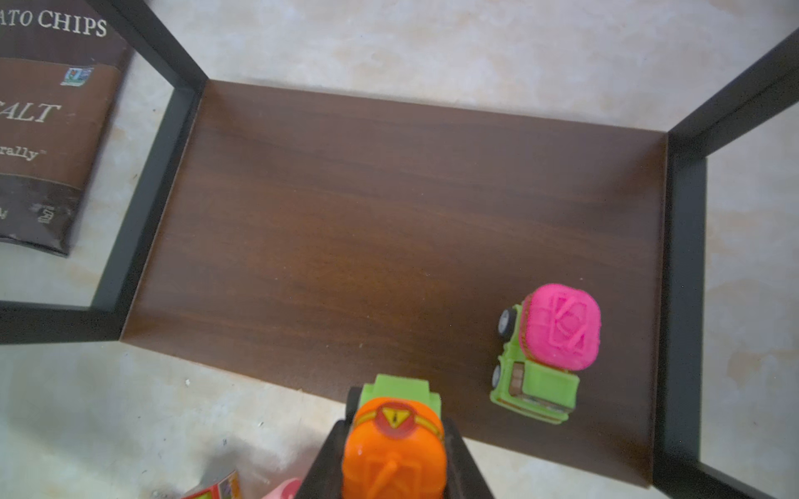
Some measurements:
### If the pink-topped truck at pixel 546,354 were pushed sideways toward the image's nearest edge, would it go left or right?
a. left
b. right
b

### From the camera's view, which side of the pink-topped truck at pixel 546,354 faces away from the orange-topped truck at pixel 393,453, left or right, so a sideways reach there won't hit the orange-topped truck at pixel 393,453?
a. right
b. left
a

